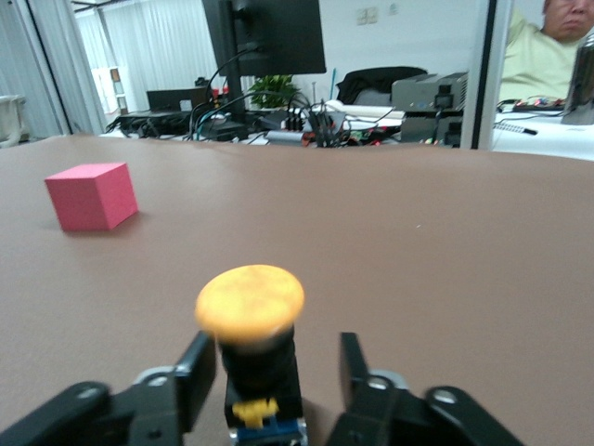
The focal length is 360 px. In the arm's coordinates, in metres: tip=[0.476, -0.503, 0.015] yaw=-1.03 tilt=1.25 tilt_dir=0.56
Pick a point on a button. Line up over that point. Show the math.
Button: pixel (251, 301)
Spot straight below the gripper: (277, 363)
Gap right in the picture ≈ -0.003 m
Gap up in the picture ≈ -0.021 m (measured parallel to the ground, though from here the point appears above the landing spot)
Picture right, in the arm's axes = (cos(yaw), sin(yaw)) = (cos(-1.03), sin(-1.03)) = (0.515, -0.857)
Picture up, in the arm's axes = (-sin(yaw), cos(yaw)) = (0.857, 0.515)
Move = gap right * picture right + gap up * picture up = -0.003 * (0.515, -0.857) + (-0.021) * (0.857, 0.515) = (-0.020, -0.008) m
New position = tip + move = (0.476, -0.503) + (-0.020, -0.008) = (0.456, -0.511) m
Distance to move = sqrt((-0.020)^2 + (-0.008)^2) = 0.022 m
Lined up to begin with (within 0.02 m)? 0.022 >= 0.02, so no
